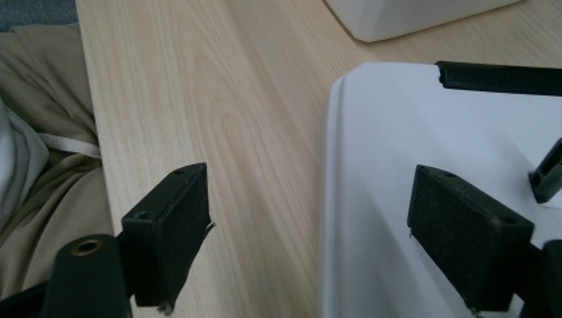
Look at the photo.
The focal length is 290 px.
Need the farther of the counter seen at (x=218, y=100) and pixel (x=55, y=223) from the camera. Pixel (x=55, y=223).
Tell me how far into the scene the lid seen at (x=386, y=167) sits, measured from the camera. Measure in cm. About 12.9cm.
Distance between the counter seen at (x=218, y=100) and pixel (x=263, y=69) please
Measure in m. About 0.037m.
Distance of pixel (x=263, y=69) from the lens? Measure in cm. About 18.8cm.
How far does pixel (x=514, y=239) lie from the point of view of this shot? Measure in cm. About 6.2cm.
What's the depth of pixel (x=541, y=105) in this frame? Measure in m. About 0.144m.
